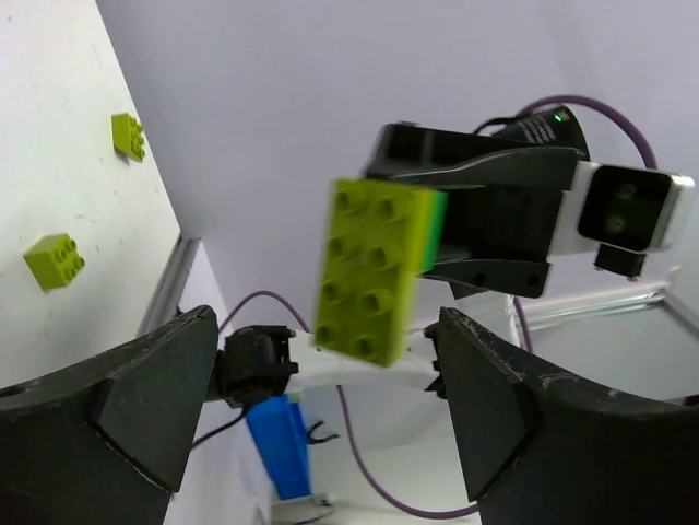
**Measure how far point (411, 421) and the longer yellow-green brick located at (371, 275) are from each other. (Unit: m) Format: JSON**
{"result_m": 1.090}

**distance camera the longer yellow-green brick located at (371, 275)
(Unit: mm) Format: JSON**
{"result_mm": 156}

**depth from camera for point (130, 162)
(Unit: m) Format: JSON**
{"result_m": 0.520}

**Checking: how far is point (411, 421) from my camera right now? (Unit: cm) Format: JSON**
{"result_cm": 115.0}

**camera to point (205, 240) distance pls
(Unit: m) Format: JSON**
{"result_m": 0.749}

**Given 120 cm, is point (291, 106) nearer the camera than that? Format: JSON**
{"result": true}

